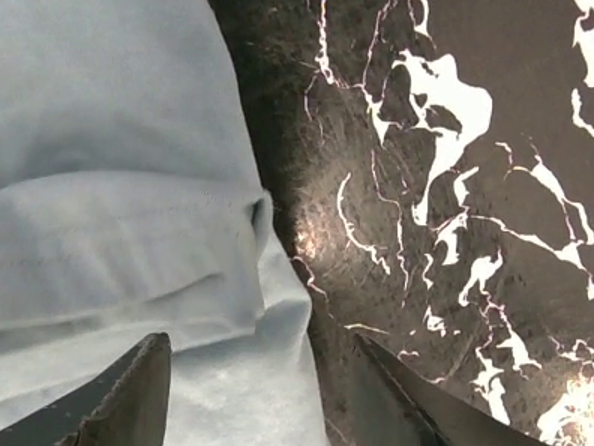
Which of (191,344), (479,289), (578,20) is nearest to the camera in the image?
(191,344)

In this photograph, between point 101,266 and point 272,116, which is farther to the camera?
point 272,116

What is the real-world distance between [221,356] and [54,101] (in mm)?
95

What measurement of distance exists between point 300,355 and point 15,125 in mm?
116

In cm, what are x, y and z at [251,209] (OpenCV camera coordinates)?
(-1.4, -0.4, 18.5)

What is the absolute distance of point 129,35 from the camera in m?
0.18

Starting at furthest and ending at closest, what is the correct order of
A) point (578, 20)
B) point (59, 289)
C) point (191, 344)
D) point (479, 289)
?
point (479, 289) > point (578, 20) > point (191, 344) > point (59, 289)

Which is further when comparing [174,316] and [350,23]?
[350,23]

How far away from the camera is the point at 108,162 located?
0.18 m

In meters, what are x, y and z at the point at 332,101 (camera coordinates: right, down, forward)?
(0.011, -0.039, 0.197)

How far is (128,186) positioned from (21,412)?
79 millimetres

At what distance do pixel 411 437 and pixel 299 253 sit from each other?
0.12m

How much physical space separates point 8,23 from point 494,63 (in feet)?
0.50

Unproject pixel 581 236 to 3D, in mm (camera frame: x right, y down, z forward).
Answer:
(106, 5, 224)

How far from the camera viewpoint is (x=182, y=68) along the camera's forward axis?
0.607 feet

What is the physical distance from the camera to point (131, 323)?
6.61 inches

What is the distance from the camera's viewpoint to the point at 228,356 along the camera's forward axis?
18.8 cm

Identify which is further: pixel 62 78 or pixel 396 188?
pixel 396 188

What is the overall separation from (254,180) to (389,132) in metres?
0.05

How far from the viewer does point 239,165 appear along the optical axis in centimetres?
18.5

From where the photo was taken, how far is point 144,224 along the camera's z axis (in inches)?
6.65

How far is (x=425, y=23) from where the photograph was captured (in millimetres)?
195

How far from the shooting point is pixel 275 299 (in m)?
0.19
